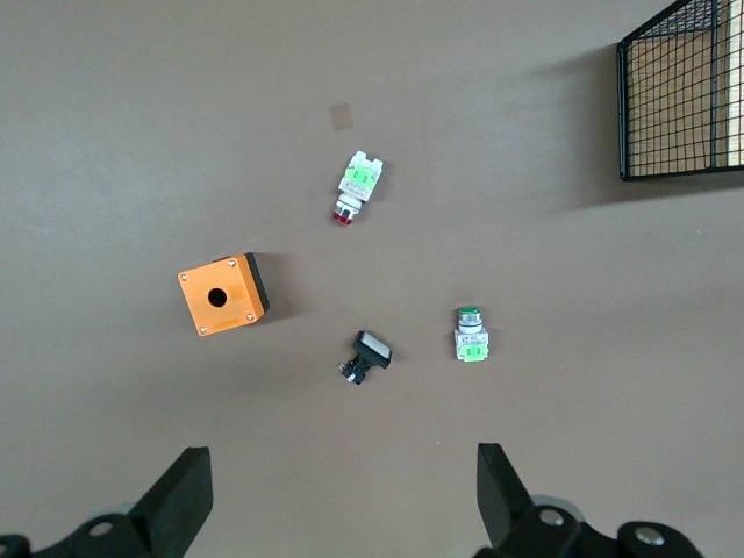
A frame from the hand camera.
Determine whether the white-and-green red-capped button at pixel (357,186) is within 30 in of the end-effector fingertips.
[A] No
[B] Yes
B
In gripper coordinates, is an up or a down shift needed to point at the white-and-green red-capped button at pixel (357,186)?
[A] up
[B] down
A
